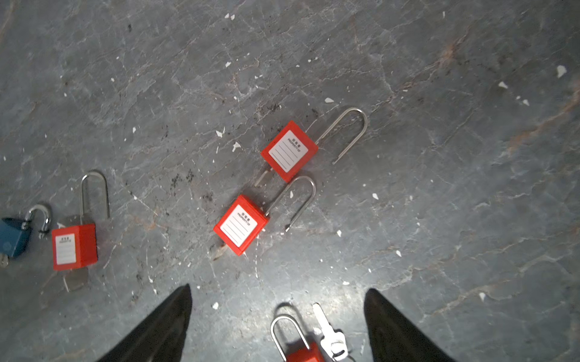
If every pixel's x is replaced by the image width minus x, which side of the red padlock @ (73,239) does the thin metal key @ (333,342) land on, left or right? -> left
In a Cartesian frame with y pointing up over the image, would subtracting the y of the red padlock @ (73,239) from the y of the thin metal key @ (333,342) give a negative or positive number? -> negative
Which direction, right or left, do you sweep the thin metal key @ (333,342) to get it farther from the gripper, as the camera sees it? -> right
